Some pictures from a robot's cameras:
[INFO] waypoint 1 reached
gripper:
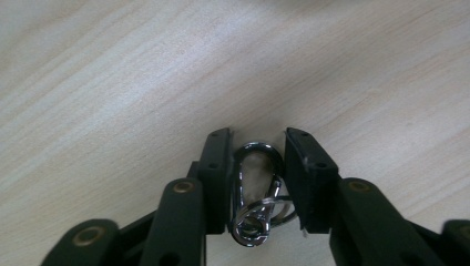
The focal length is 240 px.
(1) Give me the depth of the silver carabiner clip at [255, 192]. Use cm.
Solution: About 9.8 cm.
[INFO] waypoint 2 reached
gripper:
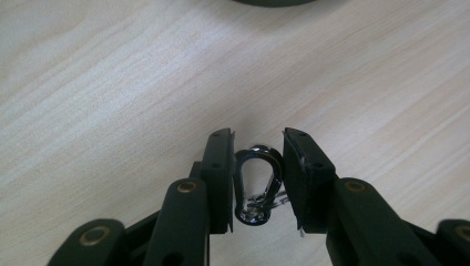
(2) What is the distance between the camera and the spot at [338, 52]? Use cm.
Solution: About 13.5 cm.
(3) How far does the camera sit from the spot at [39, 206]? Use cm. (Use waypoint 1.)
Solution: About 11.2 cm.
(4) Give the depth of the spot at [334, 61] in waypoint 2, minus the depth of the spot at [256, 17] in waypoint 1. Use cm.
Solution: 3.5 cm.
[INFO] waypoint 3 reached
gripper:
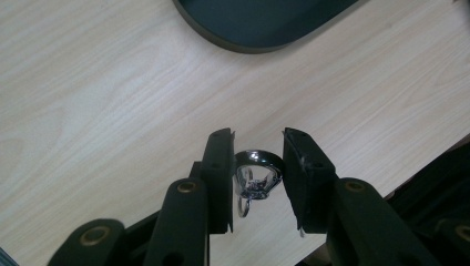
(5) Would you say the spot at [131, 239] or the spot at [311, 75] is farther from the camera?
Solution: The spot at [311, 75].
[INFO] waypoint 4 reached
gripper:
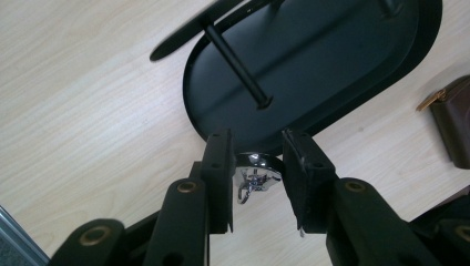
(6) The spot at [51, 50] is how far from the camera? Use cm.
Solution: About 25.4 cm.
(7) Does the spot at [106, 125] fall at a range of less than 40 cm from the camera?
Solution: Yep.
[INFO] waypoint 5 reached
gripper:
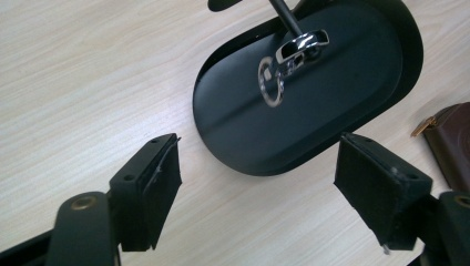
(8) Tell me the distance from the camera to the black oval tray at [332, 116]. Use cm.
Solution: About 29.7 cm.
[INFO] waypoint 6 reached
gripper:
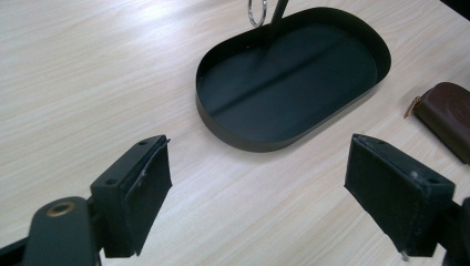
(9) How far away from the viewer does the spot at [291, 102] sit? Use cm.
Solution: About 31.4 cm.
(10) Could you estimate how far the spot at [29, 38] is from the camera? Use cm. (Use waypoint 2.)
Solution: About 11.0 cm.
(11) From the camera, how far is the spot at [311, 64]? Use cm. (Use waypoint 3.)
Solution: About 22.8 cm.
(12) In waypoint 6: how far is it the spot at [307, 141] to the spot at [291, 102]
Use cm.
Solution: About 5.7 cm.
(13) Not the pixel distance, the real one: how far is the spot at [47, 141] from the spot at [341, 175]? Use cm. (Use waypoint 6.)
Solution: About 32.2 cm.
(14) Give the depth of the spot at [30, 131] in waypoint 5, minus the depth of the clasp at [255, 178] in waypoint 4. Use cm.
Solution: 12.1 cm.
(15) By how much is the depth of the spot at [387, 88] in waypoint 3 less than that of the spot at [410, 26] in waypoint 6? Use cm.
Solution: 18.7 cm.
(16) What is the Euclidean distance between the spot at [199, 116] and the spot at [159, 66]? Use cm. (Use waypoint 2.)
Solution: About 3.2 cm.
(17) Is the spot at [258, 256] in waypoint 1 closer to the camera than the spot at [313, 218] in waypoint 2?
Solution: Nope.
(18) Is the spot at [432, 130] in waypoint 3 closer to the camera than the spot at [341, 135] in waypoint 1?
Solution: Nope.
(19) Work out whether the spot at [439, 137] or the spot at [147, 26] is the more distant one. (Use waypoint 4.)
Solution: The spot at [439, 137].
